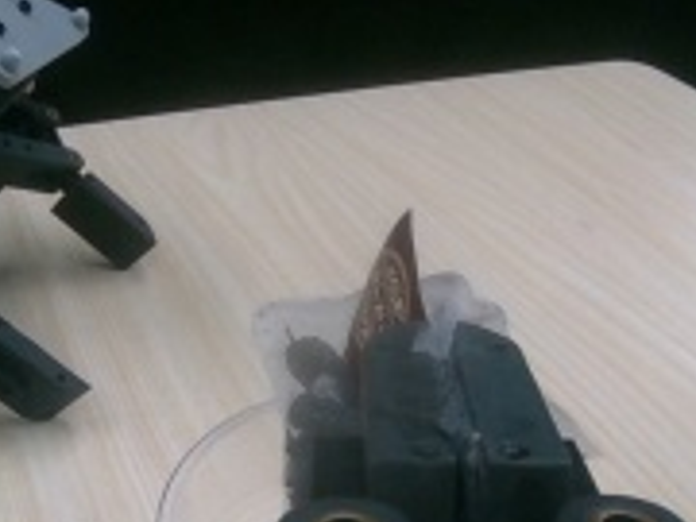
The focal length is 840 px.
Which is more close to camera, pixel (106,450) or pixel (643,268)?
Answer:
pixel (106,450)
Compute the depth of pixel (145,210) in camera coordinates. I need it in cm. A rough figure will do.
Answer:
40
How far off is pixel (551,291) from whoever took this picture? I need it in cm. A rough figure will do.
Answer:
37
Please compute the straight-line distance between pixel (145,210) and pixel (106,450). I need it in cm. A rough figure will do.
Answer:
15
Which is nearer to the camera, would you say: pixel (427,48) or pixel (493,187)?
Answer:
pixel (493,187)
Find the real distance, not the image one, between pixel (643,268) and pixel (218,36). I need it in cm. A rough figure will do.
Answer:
57
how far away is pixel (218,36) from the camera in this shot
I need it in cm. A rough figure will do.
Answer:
85
